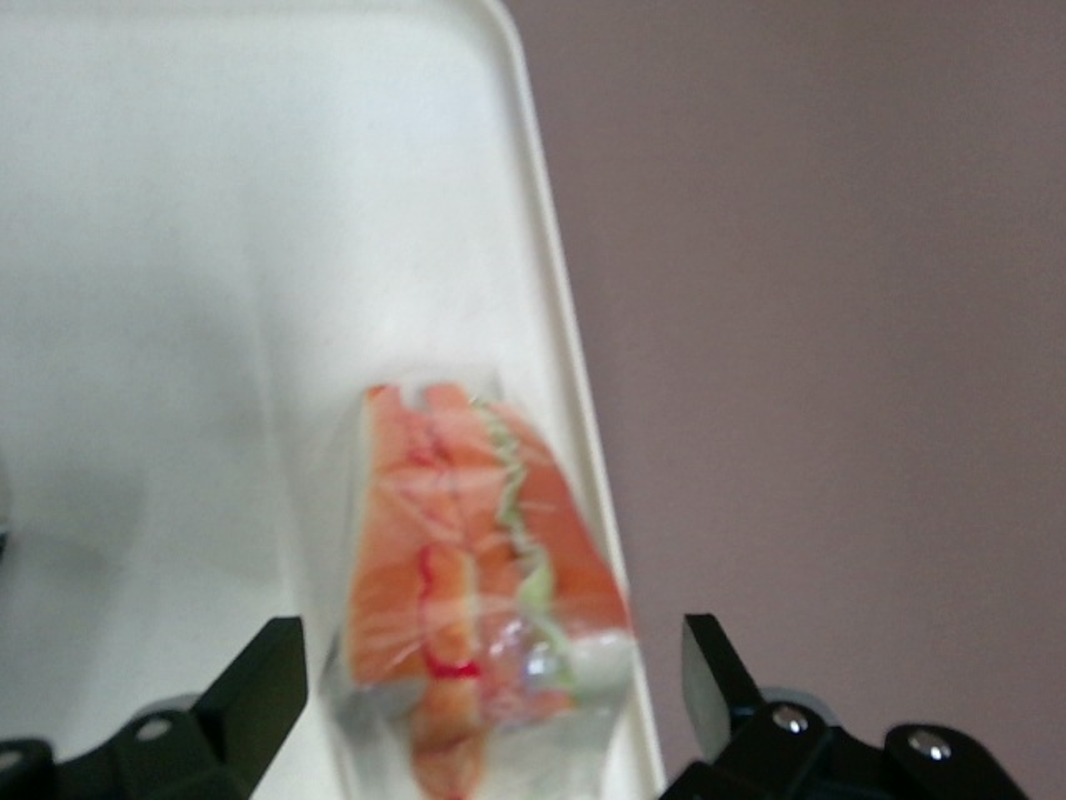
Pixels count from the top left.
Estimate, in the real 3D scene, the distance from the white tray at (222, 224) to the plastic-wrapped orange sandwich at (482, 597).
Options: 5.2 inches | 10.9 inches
5.2 inches
